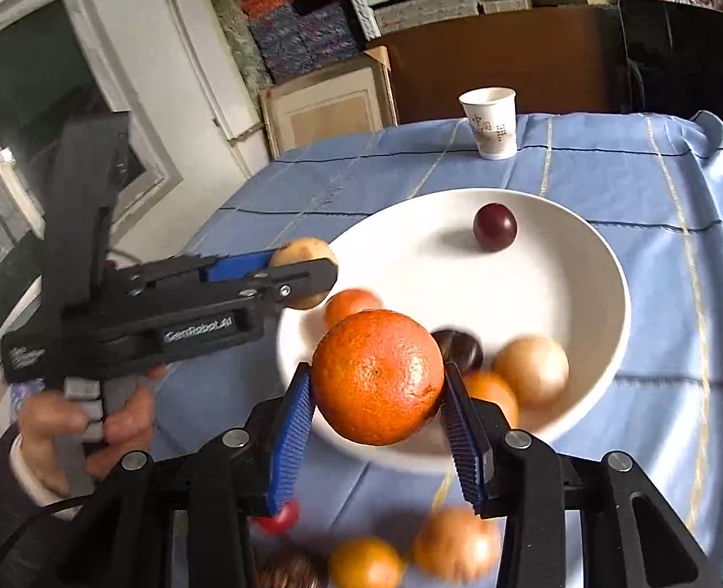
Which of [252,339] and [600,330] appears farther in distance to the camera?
[600,330]

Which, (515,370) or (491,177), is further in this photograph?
(491,177)

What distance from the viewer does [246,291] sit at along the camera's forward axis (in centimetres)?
13.6

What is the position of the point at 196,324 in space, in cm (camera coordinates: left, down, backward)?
(6.1, 1.1, -12.1)

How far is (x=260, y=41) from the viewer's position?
134.5 centimetres

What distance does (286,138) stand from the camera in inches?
58.90

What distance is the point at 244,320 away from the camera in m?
0.13

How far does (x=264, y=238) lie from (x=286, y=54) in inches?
54.24

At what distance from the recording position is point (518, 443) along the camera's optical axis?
0.225ft

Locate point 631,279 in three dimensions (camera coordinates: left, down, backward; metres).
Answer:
(-0.213, -0.010, -0.221)

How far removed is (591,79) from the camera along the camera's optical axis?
80.7cm

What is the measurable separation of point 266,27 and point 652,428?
1.85 m

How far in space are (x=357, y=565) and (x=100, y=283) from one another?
0.565 ft

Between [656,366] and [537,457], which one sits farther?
[656,366]

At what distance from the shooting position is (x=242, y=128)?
1.46 m

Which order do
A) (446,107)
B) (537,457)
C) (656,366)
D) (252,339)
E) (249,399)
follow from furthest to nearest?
(446,107), (249,399), (656,366), (252,339), (537,457)

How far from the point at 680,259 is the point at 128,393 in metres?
0.40

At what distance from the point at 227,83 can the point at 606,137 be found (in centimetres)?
154.6

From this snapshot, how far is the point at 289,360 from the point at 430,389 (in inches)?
6.24

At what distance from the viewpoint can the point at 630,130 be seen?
35.1 cm

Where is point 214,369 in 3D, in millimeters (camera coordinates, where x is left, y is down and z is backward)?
(146, 75, -326)

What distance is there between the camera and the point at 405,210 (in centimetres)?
33.6

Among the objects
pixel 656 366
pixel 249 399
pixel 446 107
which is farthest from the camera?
pixel 446 107
